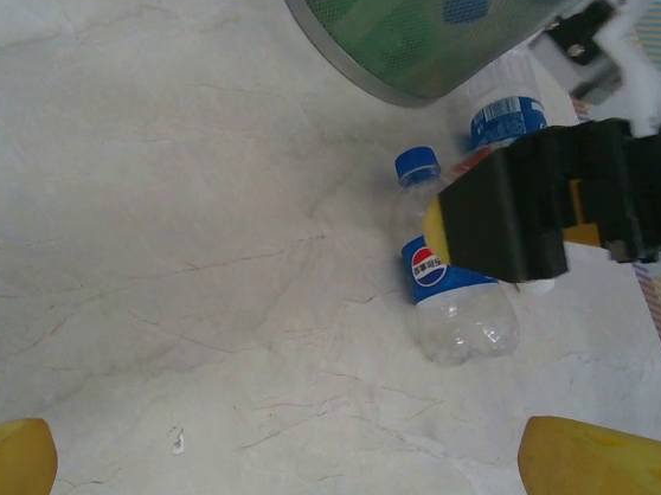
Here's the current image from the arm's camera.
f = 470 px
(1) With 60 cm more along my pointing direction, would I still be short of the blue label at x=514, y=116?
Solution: No.
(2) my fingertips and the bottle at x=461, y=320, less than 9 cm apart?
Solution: No.
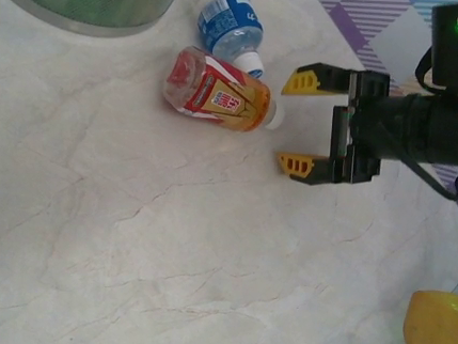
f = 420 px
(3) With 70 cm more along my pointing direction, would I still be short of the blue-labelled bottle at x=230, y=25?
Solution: No.
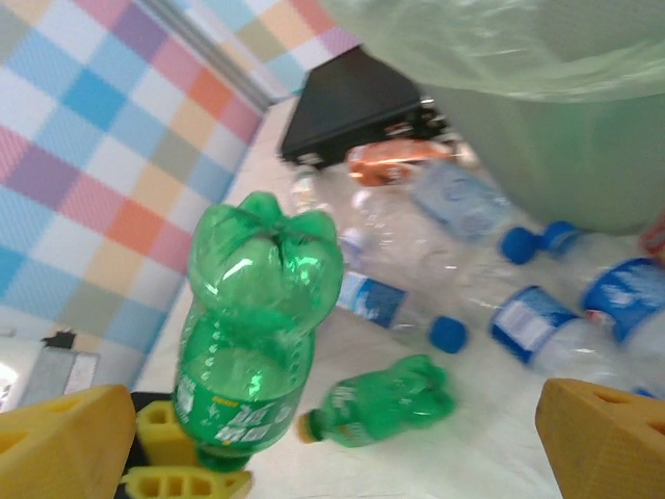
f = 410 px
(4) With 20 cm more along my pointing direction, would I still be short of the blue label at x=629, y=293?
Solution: No.
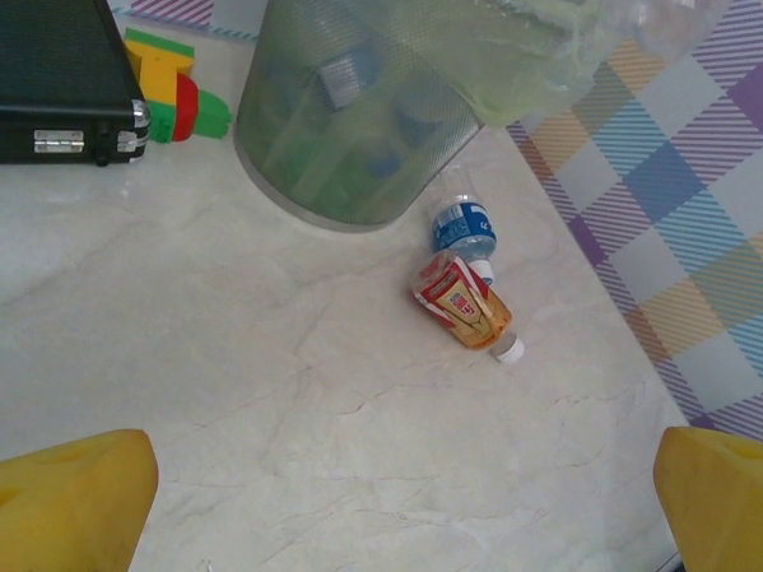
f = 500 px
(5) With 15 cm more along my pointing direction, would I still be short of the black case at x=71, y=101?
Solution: Yes.
